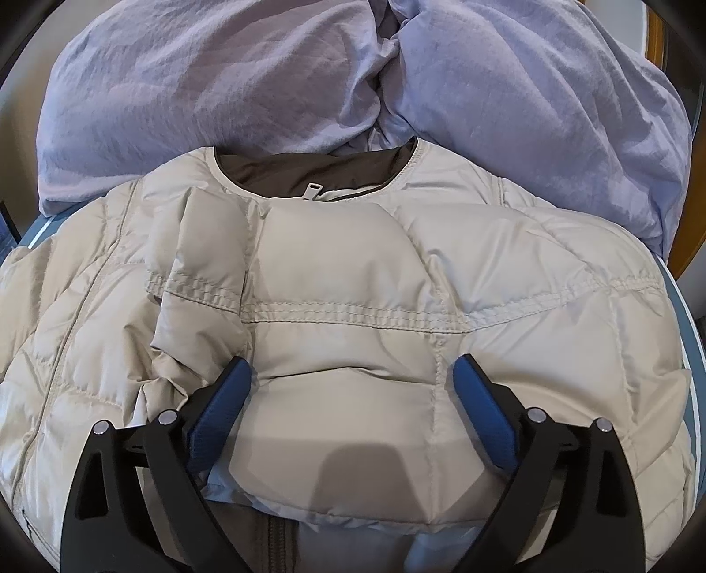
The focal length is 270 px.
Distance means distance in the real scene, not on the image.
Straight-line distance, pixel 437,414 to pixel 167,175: 27 cm.
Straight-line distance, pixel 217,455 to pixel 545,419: 10 cm.
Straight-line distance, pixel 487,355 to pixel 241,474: 11 cm.
